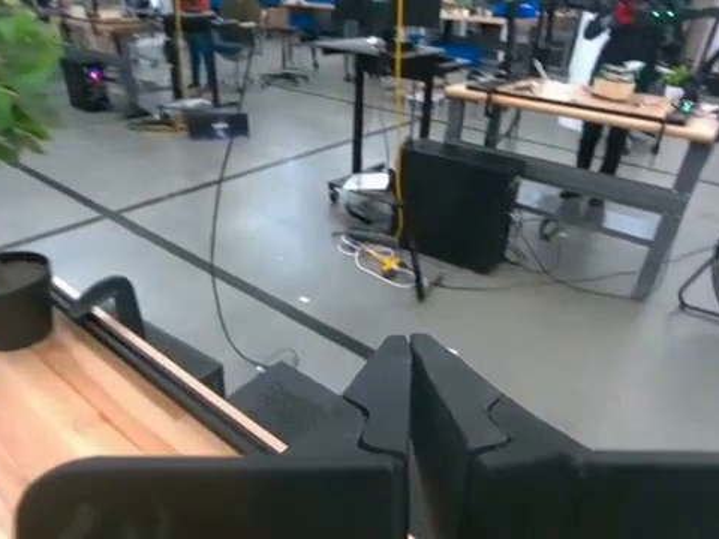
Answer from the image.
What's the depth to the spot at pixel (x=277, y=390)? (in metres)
It's roughly 0.835 m from the lens.

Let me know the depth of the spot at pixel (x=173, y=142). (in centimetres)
The depth is 417.5 cm.

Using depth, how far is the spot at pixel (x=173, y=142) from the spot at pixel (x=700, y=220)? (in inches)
Around 159.8 in.

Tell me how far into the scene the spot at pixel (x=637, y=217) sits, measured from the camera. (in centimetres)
Roughly 264.1 cm from the viewpoint.

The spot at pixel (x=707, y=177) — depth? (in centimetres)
The depth is 387.0 cm.

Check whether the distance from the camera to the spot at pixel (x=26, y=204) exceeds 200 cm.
yes

